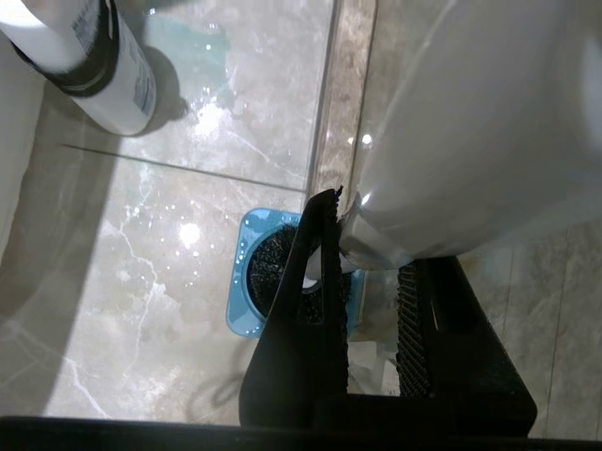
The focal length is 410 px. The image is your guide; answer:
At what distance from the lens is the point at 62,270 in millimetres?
458

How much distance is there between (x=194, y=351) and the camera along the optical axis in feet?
1.539

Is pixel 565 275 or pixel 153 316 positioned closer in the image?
pixel 153 316

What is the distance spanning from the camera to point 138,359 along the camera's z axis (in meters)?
0.463

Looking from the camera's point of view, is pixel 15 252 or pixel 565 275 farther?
pixel 565 275

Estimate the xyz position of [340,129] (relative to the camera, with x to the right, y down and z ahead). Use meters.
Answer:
(0.043, -0.106, 0.443)

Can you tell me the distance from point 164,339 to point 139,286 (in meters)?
0.066

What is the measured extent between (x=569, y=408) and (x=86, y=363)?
1.960 ft

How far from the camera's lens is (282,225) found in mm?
314

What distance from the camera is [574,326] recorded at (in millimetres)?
515

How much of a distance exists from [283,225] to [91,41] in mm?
191

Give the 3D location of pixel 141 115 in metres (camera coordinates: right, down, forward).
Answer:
(-0.171, -0.119, 0.445)

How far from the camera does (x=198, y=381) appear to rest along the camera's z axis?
47.0 cm

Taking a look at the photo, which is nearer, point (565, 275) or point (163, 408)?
point (163, 408)

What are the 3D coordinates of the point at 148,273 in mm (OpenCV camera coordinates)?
(-171, 54, 469)

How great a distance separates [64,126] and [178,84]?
0.134 metres

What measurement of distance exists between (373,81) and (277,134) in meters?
0.126

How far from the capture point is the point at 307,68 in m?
0.487

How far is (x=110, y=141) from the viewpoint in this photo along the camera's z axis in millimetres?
474

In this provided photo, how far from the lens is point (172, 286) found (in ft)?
1.539

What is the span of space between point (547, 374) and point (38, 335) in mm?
613
